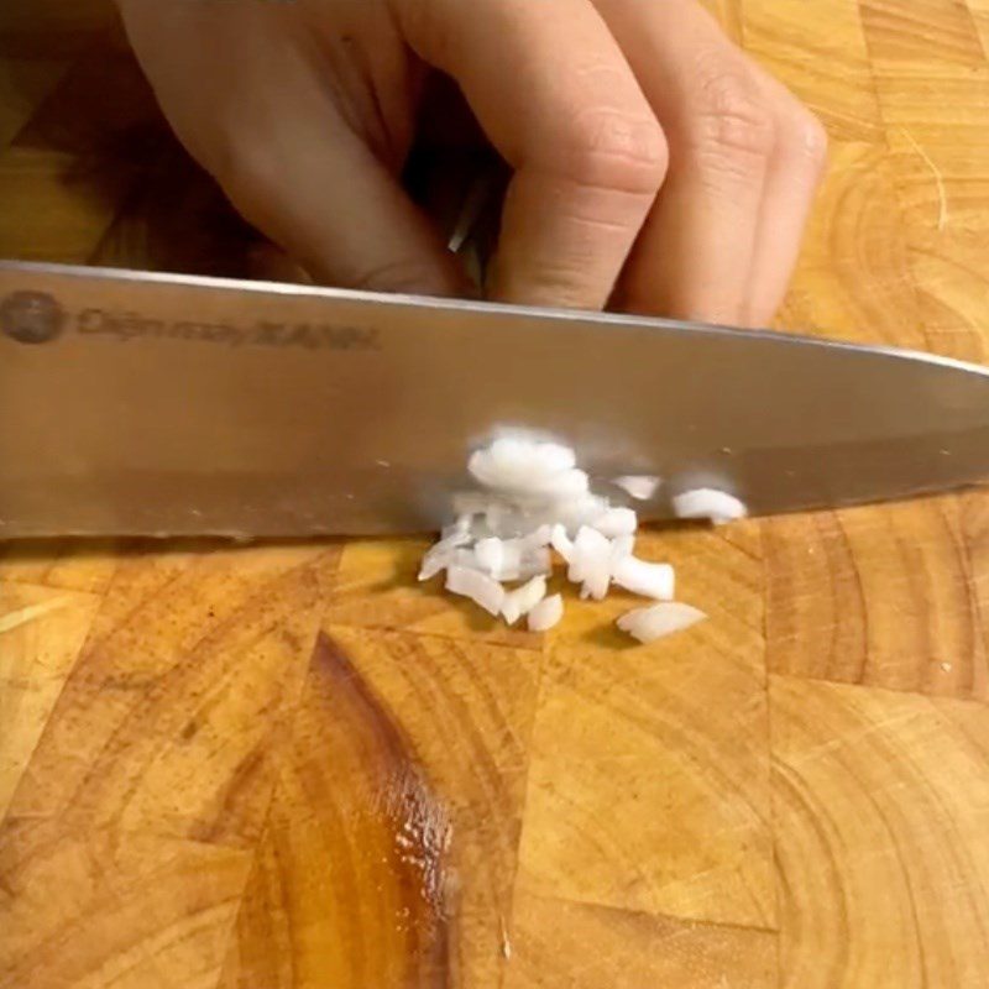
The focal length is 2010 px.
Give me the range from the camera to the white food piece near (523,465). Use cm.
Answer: Somewhere near 30.0 cm.
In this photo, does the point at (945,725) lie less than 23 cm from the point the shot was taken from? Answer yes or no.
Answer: No
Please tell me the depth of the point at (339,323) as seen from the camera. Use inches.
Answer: I'd say 11.1 in.
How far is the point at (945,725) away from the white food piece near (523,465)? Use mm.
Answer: About 72 mm apart.
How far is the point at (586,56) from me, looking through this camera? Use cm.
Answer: Roughly 28.6 cm.
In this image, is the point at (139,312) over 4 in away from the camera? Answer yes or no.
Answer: Yes
